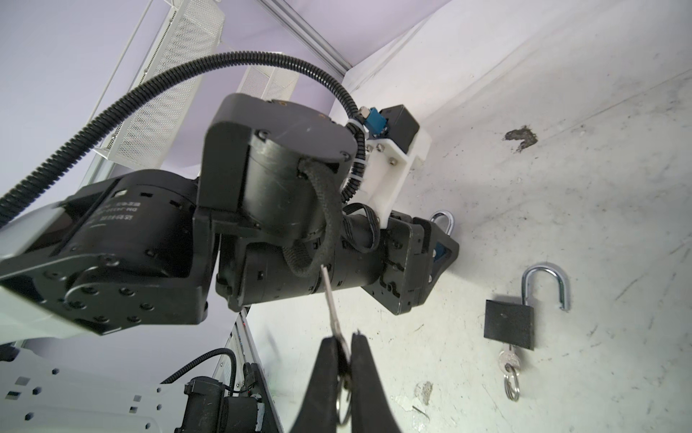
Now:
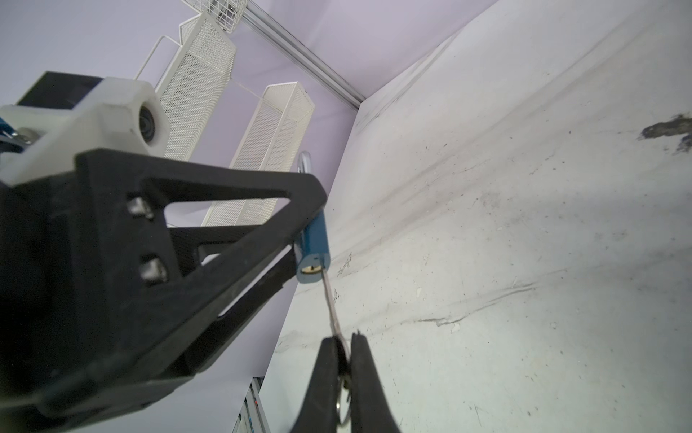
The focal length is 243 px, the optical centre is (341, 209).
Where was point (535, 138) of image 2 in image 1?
[453, 129]
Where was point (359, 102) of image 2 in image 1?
[345, 70]
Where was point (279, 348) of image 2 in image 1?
hidden
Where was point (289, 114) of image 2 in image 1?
[273, 83]
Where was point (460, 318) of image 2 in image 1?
hidden
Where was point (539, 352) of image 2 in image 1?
hidden
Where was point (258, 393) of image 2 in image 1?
[245, 317]
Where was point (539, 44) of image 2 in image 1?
[475, 48]
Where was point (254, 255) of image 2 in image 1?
moved
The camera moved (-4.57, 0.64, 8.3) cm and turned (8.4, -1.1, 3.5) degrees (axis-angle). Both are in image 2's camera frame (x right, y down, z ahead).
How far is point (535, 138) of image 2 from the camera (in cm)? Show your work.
In image 1: (453, 129)
Lens distortion: small
With the camera's turn undone = (453, 129) rotated by (-8.4, 1.1, -3.5) degrees = (450, 160)
Parallax in x = 450 - 535 = -85 px
Pixels from centre = 450 - 341 = 109 px
Depth = (focal length * move right - pixels from centre * move ahead) / parallax = (243 * (-4.57) - 109 * 8.3) / (-85) = (-1110.51 - 904.7) / (-85) = -2015.21 / (-85) = 23.7 cm
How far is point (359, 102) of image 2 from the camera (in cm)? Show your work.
In image 1: (345, 70)
Lens distortion: small, but non-square pixels can throw off triangulation
Depth by eye: about 70.7 cm
